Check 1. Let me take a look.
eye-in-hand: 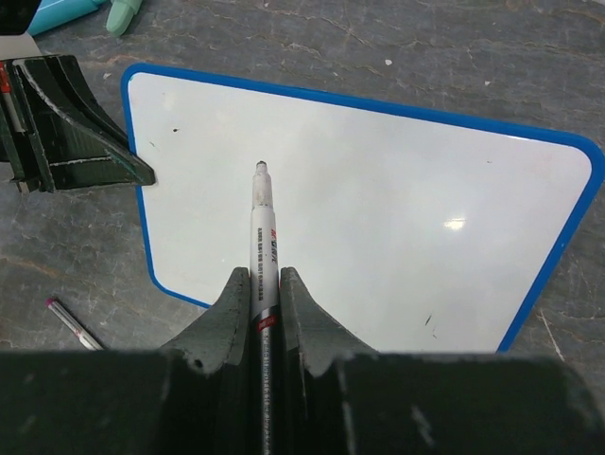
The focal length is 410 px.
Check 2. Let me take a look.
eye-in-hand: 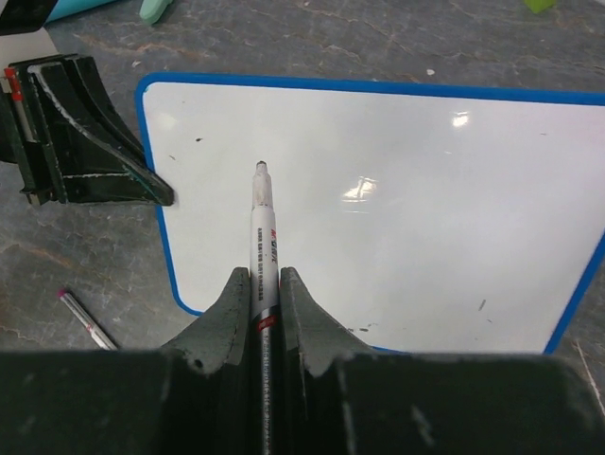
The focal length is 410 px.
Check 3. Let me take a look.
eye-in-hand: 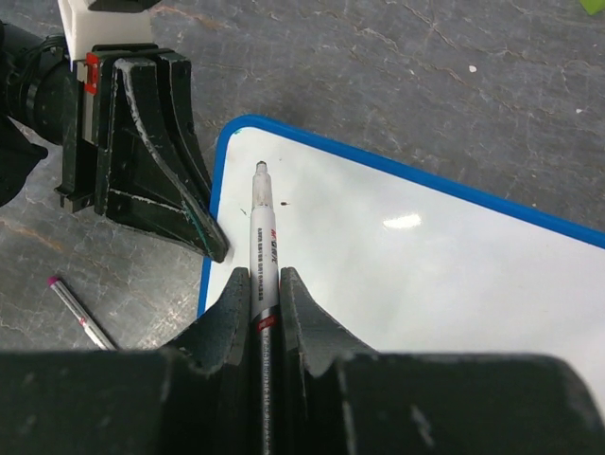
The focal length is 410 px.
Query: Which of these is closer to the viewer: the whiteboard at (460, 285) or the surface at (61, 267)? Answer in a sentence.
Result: For the whiteboard at (460, 285) versus the surface at (61, 267), closer to the camera is the whiteboard at (460, 285).
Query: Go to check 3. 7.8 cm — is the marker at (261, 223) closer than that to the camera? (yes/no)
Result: no
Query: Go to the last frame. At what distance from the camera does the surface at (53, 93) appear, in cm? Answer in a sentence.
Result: The distance from the camera to the surface at (53, 93) comes out to 22.6 cm.
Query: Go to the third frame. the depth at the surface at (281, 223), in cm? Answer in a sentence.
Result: The depth of the surface at (281, 223) is 22.3 cm.
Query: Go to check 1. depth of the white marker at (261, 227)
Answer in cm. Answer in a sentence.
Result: The estimated depth of the white marker at (261, 227) from the camera is 14.9 cm.
